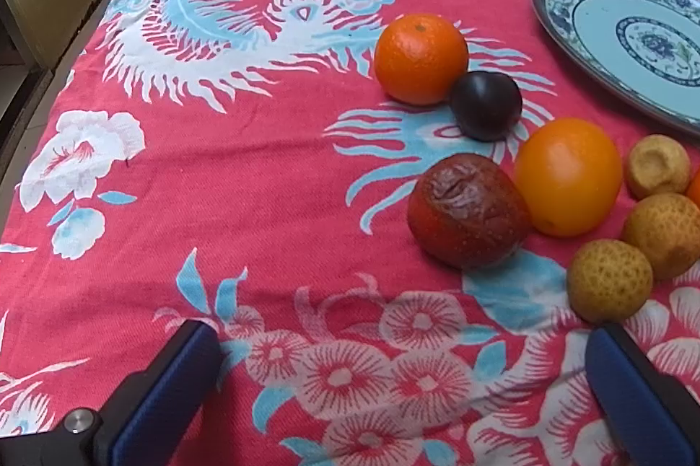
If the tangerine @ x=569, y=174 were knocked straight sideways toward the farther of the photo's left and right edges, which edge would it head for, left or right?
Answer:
Left
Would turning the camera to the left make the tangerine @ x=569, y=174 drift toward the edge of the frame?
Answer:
Yes
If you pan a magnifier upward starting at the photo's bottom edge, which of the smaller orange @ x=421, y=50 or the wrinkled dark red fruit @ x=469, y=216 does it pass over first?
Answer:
The wrinkled dark red fruit
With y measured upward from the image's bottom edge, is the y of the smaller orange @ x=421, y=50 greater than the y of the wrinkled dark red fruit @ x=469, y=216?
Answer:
Yes
